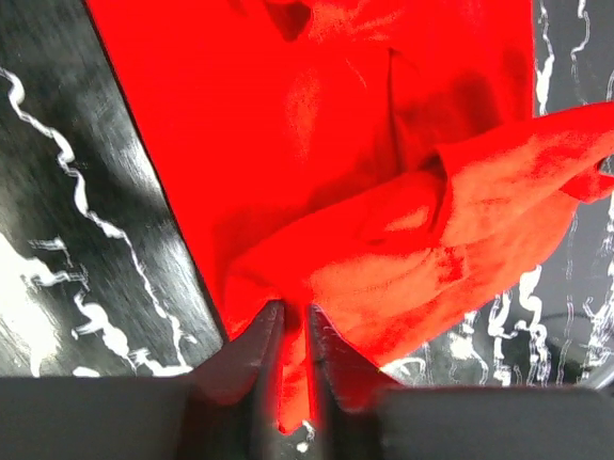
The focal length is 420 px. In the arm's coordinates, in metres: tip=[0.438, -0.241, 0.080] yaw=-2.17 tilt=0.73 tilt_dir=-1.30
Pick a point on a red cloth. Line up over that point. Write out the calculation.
Red cloth: pixel (353, 157)
Where the gripper would land: (288, 309)
Error right in the image ~ 0.067 m
Error up in the image ~ 0.048 m
Image right, in the arm's axes = (cos(yaw), sin(yaw)) = (cos(-2.17), sin(-2.17)) = (-0.564, -0.826)
Image up, in the arm's axes = (-sin(yaw), cos(yaw)) = (0.826, -0.564)
Move = error right * image right + error up * image up = 0.067 * (-0.564, -0.826) + 0.048 * (0.826, -0.564) = (0.002, -0.082) m
New position = tip + move = (0.438, -0.241) + (0.002, -0.082) = (0.440, -0.323) m
Length of the move = sqrt(0.002**2 + (-0.082)**2) = 0.082 m
Lined up to begin with (within 0.02 m)? 0.082 >= 0.02, so no
